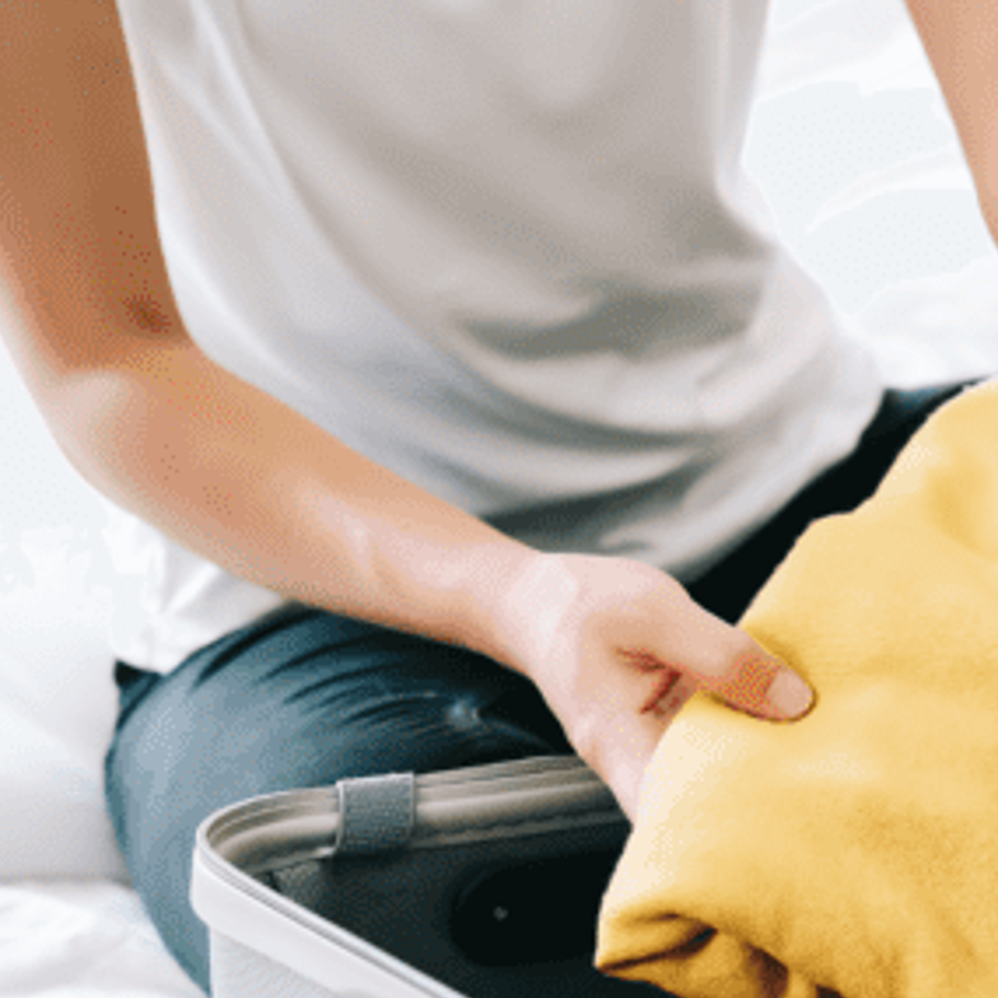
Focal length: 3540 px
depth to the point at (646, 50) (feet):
4.8
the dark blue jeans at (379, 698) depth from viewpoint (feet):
4.4
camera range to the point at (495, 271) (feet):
4.8
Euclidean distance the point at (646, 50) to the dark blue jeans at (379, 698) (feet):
1.0
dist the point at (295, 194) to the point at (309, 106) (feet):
0.1
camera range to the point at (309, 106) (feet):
4.7
